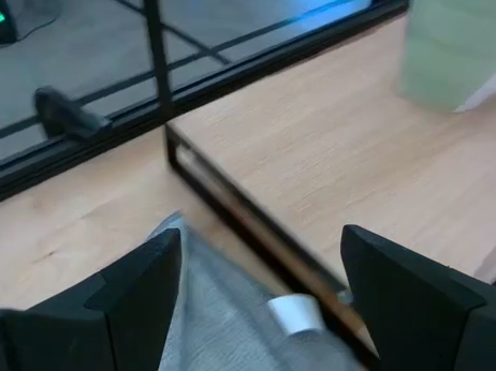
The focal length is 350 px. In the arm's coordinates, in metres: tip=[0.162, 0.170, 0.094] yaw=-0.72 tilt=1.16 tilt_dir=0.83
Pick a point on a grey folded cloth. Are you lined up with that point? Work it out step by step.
Grey folded cloth: pixel (224, 317)
Going straight down, the gripper lands at: (242, 347)
Error right in the picture: about -0.009 m
Error up in the picture: about 0.013 m
Picture right, in the arm's axes = (cos(yaw), sin(yaw)) = (cos(-0.72), sin(-0.72)) = (0.752, -0.659)
Picture up, in the arm's axes = (-sin(yaw), cos(yaw)) = (0.659, 0.752)
Move = error right * picture right + error up * picture up = -0.009 * (0.752, -0.659) + 0.013 * (0.659, 0.752) = (0.002, 0.016) m
Target = tip + move = (0.162, 0.170) + (0.002, 0.016) = (0.164, 0.186) m
Distance to move = sqrt(0.002^2 + 0.016^2) = 0.016 m
Lined up (within 0.02 m)? 0.016 < 0.02, so yes
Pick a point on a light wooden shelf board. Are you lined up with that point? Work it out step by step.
Light wooden shelf board: pixel (343, 146)
Going straight down, the gripper lands at: (242, 347)
Error right in the picture: about 0.067 m
Error up in the picture: about 0.116 m
Picture right, in the arm's axes = (cos(yaw), sin(yaw)) = (cos(-0.72), sin(-0.72)) = (0.752, -0.659)
Picture up, in the arm's axes = (-sin(yaw), cos(yaw)) = (0.659, 0.752)
Move = error right * picture right + error up * picture up = 0.067 * (0.752, -0.659) + 0.116 * (0.659, 0.752) = (0.127, 0.043) m
Target = tip + move = (0.162, 0.170) + (0.127, 0.043) = (0.289, 0.213) m
Distance to move = sqrt(0.127^2 + 0.043^2) = 0.134 m
Lined up (within 0.02 m)? 0.134 >= 0.02, so no
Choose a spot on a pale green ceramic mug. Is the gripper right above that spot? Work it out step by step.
Pale green ceramic mug: pixel (466, 39)
Going straight down, the gripper lands at: (242, 347)
Error right in the picture: about 0.137 m
Error up in the picture: about 0.150 m
Picture right, in the arm's axes = (cos(yaw), sin(yaw)) = (cos(-0.72), sin(-0.72)) = (0.752, -0.659)
Picture up, in the arm's axes = (-sin(yaw), cos(yaw)) = (0.659, 0.752)
Move = error right * picture right + error up * picture up = 0.137 * (0.752, -0.659) + 0.150 * (0.659, 0.752) = (0.202, 0.023) m
Target = tip + move = (0.162, 0.170) + (0.202, 0.023) = (0.364, 0.193) m
Distance to move = sqrt(0.202^2 + 0.023^2) = 0.203 m
Lined up (within 0.02 m)? 0.203 >= 0.02, so no
